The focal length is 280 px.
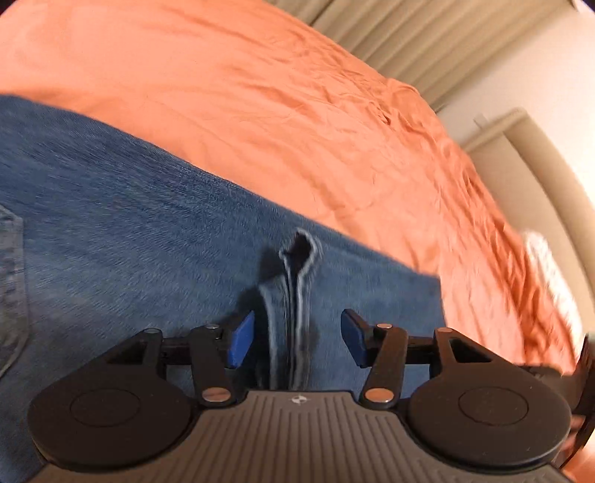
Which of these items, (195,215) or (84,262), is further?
(195,215)

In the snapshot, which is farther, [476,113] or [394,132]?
[476,113]

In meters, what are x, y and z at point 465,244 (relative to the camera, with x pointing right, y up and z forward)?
(0.402, 0.010, 0.592)

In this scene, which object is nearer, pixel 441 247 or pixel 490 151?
pixel 441 247

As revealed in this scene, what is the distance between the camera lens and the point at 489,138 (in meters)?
1.39

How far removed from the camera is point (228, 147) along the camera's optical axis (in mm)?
232

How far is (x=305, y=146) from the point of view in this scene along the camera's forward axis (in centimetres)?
32.4

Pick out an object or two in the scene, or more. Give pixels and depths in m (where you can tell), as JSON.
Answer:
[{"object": "padded headboard", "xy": [539, 178]}, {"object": "orange bed", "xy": [260, 93], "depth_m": 0.323}]

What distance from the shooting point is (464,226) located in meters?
0.65

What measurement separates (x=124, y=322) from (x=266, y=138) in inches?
9.10

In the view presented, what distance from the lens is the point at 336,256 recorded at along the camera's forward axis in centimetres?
23.8

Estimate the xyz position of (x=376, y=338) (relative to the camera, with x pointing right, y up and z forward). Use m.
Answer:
(0.029, -0.035, 0.100)

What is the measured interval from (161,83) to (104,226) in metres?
0.18

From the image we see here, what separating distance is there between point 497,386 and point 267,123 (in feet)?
1.04

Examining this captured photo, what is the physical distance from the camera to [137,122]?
0.17 metres

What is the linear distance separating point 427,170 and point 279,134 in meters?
0.52

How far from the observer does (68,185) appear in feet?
0.38

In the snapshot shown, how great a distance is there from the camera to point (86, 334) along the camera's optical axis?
3.83 inches
